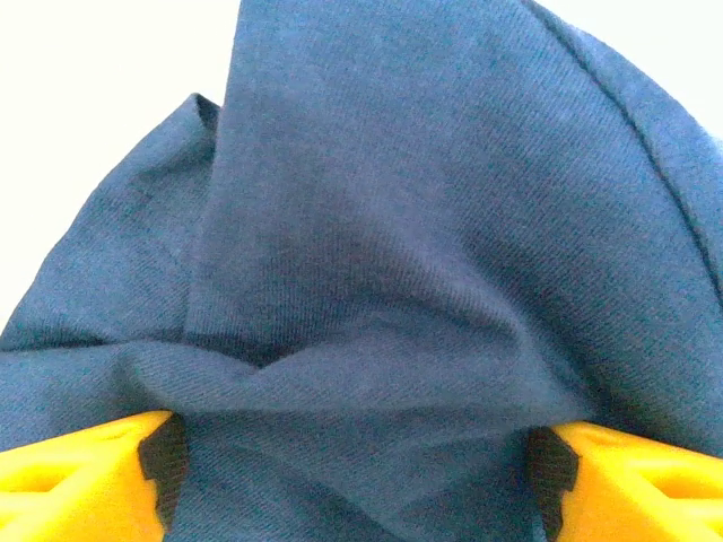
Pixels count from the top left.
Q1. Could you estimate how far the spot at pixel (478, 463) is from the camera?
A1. It's roughly 3.5 in from the lens.

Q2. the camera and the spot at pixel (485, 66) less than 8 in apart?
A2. Yes.

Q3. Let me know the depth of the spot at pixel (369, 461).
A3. Looks like 3.3 in.

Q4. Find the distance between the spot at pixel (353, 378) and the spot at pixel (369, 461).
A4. Somewhere around 0.7 in.

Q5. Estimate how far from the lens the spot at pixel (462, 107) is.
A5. Estimated at 3.2 in.

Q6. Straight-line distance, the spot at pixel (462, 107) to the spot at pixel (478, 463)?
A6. 2.7 in

